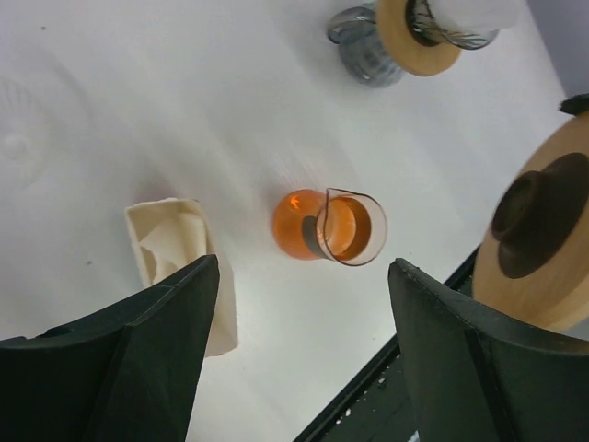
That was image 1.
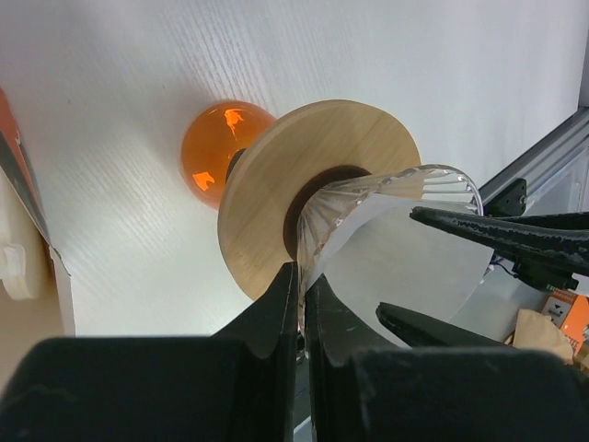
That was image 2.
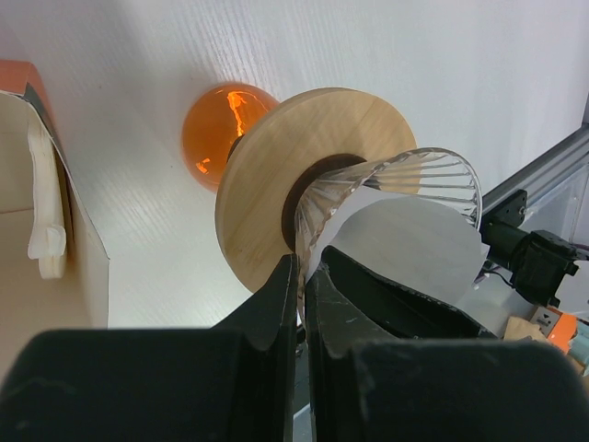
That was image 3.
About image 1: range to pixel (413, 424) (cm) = 53.9
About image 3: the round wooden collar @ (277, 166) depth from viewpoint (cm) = 15.6
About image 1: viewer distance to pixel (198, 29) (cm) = 40.8
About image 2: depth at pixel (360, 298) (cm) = 17.1
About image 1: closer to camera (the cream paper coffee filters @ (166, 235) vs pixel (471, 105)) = cream paper coffee filters @ (166, 235)
